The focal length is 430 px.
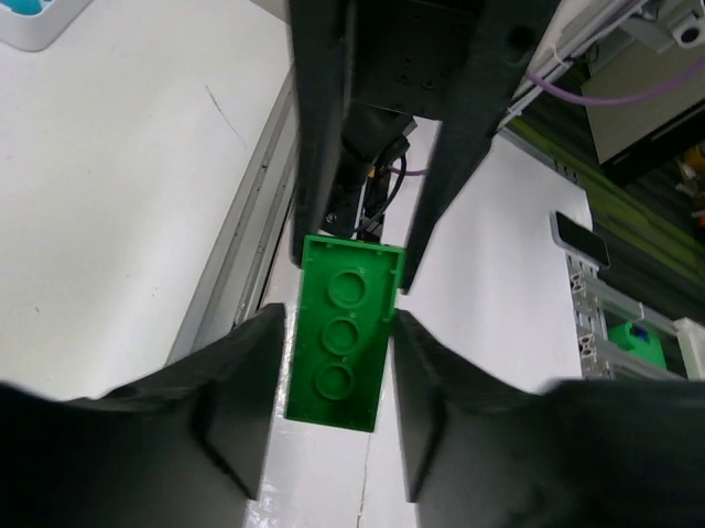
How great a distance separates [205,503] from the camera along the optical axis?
76 millimetres

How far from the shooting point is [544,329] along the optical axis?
2.171ft

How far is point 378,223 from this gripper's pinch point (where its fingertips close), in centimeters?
44.5

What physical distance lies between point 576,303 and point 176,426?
2.572 feet

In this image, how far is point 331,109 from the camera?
0.130 m

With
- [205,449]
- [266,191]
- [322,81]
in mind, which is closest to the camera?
[205,449]

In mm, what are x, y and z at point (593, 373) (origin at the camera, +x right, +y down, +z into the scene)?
(375, 165, 669)

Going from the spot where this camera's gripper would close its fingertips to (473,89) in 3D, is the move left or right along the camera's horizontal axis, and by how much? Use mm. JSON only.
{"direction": "right", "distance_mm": 40}

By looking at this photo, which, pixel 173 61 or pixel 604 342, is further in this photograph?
pixel 604 342

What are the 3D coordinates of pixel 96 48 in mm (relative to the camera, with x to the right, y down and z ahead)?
(-289, -248, 482)

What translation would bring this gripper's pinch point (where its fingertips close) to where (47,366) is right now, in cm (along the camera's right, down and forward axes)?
(-23.5, 6.1, 18.8)

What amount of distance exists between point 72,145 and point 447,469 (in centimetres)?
48.5

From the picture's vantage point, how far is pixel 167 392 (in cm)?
7.4

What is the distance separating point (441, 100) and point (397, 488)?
0.398 metres

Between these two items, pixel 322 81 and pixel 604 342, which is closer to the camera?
pixel 322 81

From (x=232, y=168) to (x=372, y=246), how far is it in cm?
41.0

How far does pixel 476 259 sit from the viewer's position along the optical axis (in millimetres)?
653

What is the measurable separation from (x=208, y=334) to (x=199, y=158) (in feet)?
0.670

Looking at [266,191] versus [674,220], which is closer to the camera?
[266,191]

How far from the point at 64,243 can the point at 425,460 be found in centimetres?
40.8

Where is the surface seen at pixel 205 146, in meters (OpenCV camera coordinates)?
(-0.170, -0.140, 0.499)

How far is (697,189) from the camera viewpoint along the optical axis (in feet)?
12.578

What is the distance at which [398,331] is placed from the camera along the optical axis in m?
0.128

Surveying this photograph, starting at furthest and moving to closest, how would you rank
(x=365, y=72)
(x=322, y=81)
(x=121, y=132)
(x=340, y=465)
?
(x=121, y=132) → (x=340, y=465) → (x=365, y=72) → (x=322, y=81)

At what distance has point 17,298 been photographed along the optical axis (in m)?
0.347

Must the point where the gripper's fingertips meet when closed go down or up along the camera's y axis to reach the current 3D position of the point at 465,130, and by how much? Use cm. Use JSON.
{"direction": "up", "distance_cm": 5.7}

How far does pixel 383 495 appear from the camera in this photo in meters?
0.429
